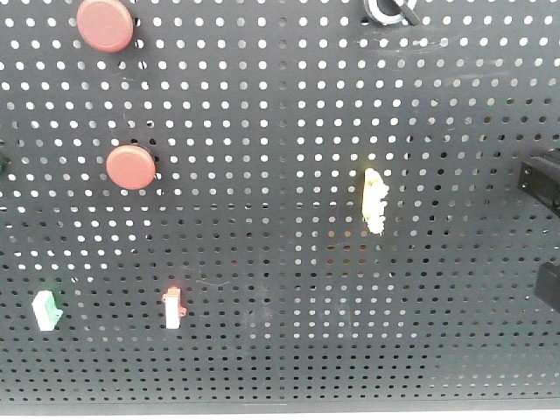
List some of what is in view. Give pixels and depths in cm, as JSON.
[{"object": "black white rotary knob", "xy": [381, 17], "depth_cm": 31.8}, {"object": "black perforated pegboard panel", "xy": [264, 123], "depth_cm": 36.6}]
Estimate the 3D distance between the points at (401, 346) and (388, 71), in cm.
29.7
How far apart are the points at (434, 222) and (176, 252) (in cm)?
25.1
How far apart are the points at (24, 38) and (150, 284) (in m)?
0.24
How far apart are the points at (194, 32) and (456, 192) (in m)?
0.27
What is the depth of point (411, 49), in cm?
34.2
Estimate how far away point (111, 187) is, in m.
0.39
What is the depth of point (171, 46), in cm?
33.7
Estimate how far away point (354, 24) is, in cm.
33.3
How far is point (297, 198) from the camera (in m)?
0.40
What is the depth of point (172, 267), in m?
0.42
